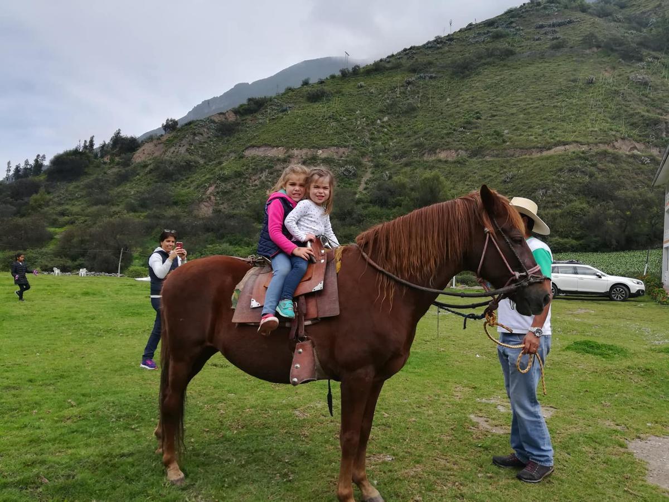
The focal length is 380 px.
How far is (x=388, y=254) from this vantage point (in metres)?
3.08

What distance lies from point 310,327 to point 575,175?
45.3 meters

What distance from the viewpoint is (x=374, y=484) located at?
130 inches

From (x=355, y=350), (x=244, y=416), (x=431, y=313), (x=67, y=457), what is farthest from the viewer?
(x=431, y=313)

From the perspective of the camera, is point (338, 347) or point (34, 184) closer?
point (338, 347)

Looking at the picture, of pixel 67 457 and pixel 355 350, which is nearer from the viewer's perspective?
pixel 355 350

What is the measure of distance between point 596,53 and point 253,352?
87799mm

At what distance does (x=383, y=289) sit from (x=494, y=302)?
34.8 inches

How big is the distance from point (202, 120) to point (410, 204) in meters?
53.8

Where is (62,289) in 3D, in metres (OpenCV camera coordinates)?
(-11.05, 1.55, 15.50)

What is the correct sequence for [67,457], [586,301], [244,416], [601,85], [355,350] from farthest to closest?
[601,85]
[586,301]
[244,416]
[67,457]
[355,350]

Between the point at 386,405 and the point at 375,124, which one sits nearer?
the point at 386,405

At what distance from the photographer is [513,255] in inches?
111

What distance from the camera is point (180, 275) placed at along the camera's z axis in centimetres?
363

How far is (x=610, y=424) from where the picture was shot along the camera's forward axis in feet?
15.1

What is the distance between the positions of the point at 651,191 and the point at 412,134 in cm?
3532

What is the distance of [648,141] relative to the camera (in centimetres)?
4597

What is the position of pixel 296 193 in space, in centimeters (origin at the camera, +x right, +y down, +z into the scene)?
(-33, -51, 335)

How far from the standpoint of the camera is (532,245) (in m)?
3.35

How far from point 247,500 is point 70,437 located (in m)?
2.21

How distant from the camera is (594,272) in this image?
18469 millimetres

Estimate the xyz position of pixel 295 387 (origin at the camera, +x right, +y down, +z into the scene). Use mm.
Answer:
(-572, 2022, 5629)

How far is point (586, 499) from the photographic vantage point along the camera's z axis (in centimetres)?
314
